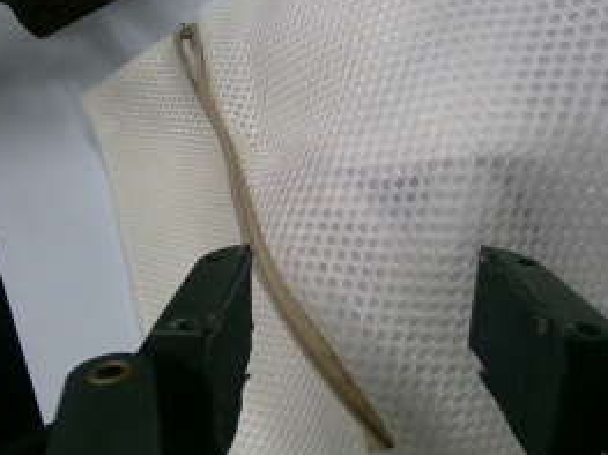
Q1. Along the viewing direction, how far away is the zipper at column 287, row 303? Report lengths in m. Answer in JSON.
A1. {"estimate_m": 0.14}

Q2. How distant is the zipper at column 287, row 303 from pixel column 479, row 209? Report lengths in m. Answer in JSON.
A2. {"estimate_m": 0.06}

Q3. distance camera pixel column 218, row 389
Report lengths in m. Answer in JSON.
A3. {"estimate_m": 0.07}

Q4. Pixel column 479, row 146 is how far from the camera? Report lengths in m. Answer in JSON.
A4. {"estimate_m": 0.13}

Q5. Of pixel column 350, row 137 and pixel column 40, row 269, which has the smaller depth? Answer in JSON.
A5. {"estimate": "pixel column 350, row 137"}

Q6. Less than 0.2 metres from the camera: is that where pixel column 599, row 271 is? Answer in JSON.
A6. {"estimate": true}

